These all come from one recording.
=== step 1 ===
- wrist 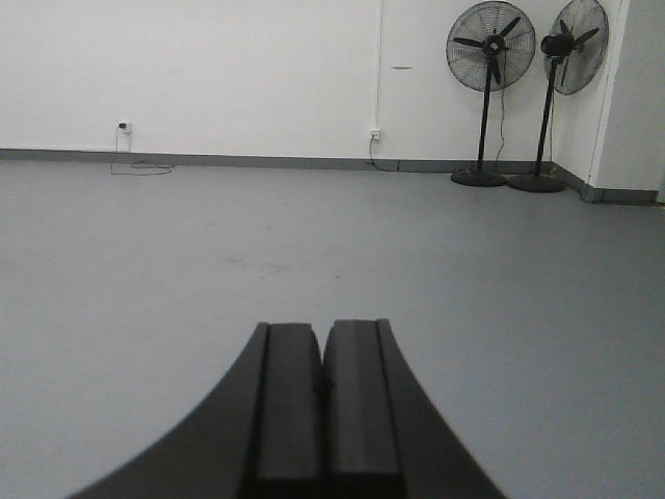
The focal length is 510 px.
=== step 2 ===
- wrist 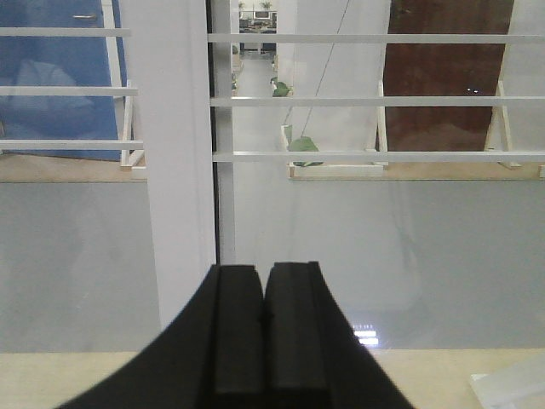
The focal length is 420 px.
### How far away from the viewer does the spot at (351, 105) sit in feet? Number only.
1.6

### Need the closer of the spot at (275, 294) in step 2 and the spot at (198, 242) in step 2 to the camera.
spot at (275, 294) in step 2

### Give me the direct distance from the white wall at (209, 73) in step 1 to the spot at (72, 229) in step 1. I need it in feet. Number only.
5.7

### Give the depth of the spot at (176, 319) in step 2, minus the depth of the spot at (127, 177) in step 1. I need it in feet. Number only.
-12.5

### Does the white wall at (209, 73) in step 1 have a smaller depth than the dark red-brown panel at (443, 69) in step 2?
nope

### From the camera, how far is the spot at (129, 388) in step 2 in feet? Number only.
0.2

